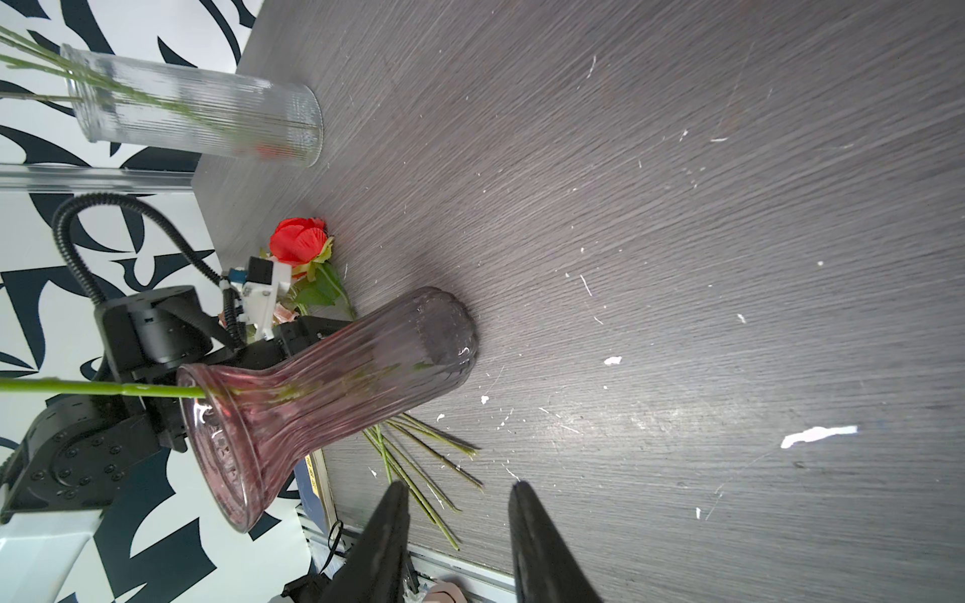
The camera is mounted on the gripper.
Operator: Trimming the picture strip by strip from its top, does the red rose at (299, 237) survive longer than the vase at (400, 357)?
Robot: no
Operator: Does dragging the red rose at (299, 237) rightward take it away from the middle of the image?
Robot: no
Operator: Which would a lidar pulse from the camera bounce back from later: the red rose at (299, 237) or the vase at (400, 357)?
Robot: the red rose
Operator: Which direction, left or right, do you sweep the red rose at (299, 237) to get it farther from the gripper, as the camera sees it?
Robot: left
